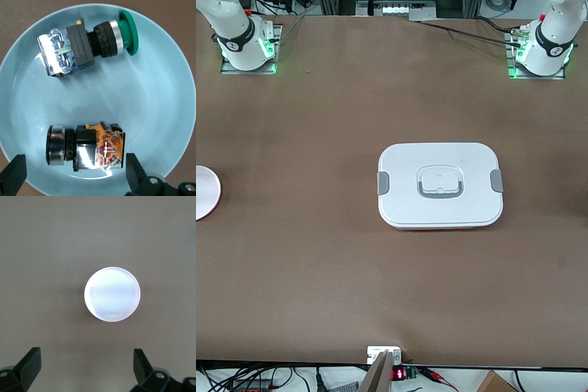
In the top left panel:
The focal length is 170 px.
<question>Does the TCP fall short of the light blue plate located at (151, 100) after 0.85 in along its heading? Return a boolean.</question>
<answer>False</answer>
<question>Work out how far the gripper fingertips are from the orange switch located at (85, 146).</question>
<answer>2.8 cm</answer>
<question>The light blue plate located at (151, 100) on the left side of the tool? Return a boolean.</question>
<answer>False</answer>
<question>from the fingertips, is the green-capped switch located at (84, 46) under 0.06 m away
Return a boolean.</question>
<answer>False</answer>
